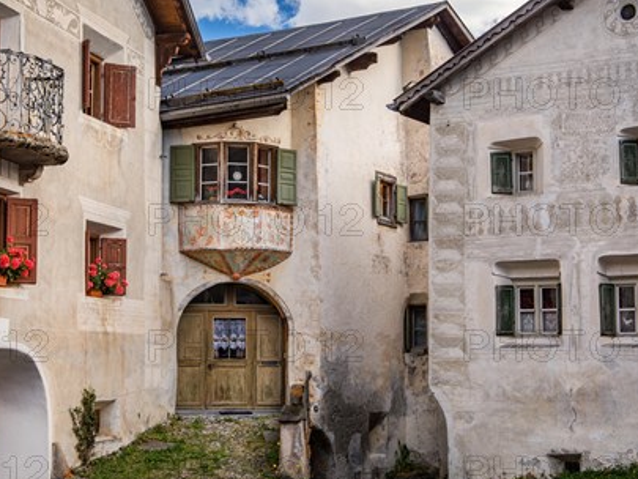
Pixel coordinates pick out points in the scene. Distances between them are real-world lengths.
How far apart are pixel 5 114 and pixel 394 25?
11261mm

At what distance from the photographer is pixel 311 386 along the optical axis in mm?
25811

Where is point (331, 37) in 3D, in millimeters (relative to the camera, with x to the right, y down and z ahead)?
(278, -4477, 29154)

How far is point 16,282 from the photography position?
19.1 m

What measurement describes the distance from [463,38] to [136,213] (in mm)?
10619

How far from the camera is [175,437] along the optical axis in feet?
78.0

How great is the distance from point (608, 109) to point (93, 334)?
947cm

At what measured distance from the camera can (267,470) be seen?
2228cm

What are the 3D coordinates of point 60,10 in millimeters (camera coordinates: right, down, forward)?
(-4163, -3693, 21191)

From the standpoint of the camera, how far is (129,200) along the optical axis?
2374cm

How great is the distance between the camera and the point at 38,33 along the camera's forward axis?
20414mm

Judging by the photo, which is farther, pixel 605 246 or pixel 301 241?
pixel 301 241

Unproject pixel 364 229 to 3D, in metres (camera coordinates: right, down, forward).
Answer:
(0.96, -0.21, 27.62)

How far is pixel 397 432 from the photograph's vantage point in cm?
2816

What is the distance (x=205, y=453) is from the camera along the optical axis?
2274 cm

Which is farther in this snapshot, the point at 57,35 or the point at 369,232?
the point at 369,232

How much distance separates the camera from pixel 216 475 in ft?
71.3

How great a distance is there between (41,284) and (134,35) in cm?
600

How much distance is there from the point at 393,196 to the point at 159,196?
230 inches

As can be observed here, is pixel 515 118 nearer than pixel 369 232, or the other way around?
pixel 515 118

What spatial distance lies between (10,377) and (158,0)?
8.22m
